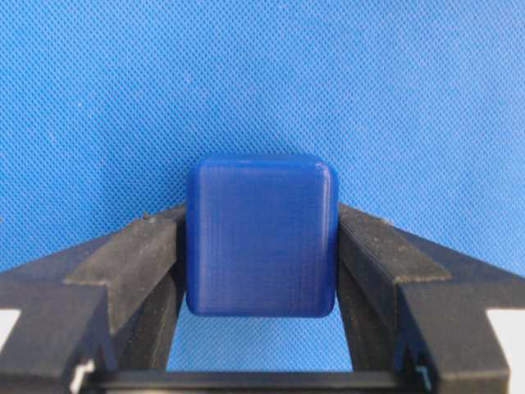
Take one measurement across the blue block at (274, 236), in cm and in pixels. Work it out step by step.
True span: about 3.7 cm
Edge pixels: (186, 235), (337, 237)
Span in the image = sqrt((337 - 186)^2 + (237 - 235)^2) = 151 px
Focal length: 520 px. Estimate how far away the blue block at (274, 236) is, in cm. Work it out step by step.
Distance = focal length * true span / span in the image = 520 * 3.7 / 151 = 12.7 cm
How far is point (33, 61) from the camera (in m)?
0.161
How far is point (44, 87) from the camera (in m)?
0.162
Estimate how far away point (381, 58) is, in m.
0.167
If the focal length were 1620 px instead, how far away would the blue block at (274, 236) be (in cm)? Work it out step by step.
Distance = focal length * true span / span in the image = 1620 * 3.7 / 151 = 39.7 cm
